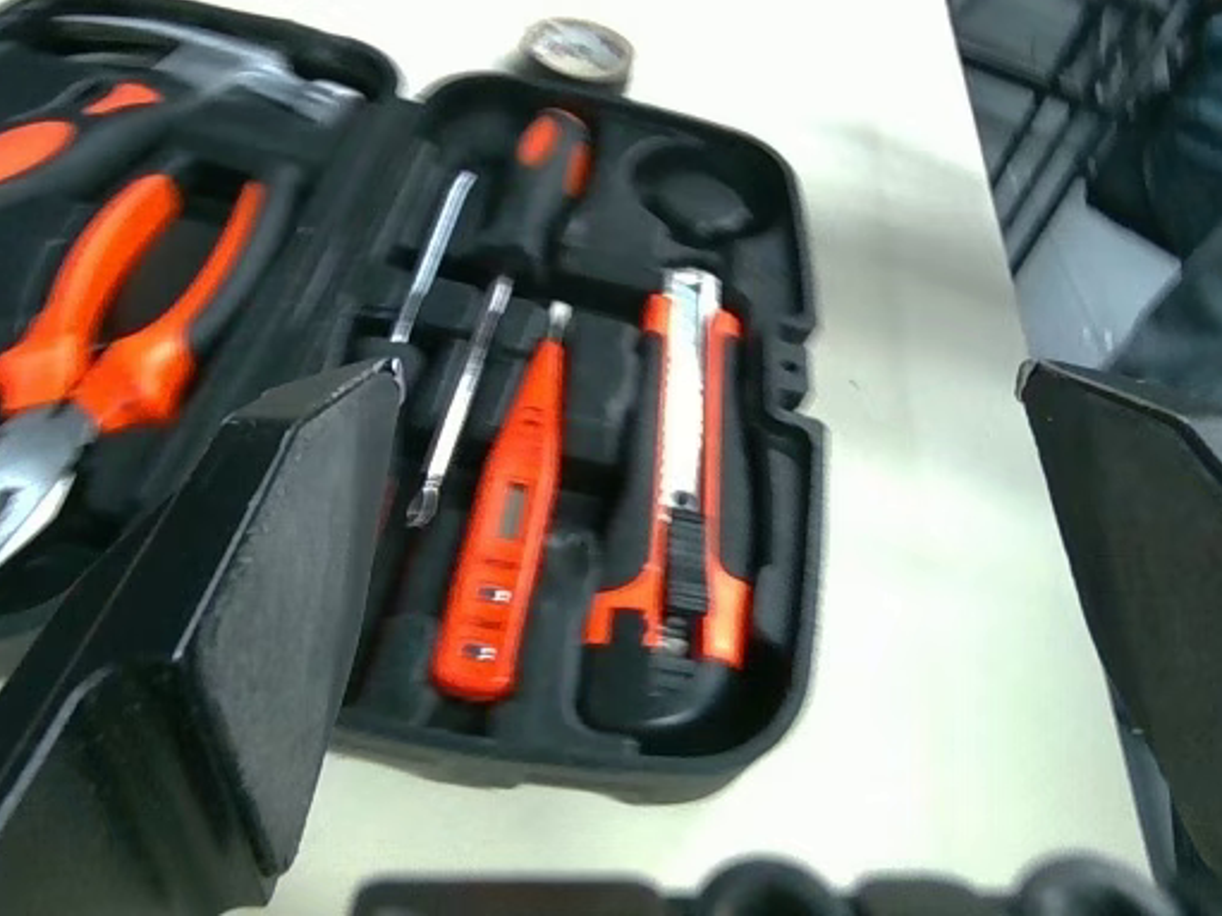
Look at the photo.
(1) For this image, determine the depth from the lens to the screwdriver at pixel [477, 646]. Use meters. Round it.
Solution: Approximately 0.20 metres.
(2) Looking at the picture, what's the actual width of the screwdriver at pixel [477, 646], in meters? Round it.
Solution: Approximately 0.02 metres.
